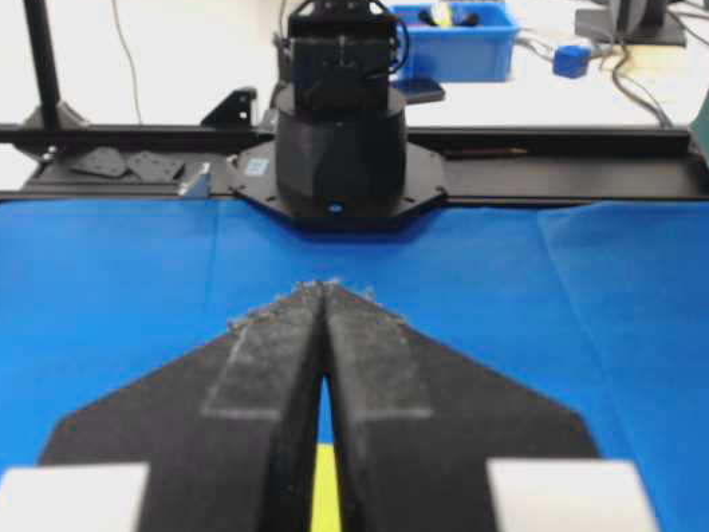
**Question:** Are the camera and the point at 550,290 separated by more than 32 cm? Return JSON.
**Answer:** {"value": true}

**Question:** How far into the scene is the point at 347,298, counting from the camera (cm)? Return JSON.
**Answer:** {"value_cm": 14.4}

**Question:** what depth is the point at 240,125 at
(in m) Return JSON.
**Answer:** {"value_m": 1.007}

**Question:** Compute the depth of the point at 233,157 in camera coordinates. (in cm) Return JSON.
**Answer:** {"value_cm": 94.0}

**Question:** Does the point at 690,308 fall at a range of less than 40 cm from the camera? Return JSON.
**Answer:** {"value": false}

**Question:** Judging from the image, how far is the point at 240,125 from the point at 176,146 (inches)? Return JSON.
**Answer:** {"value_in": 3.2}

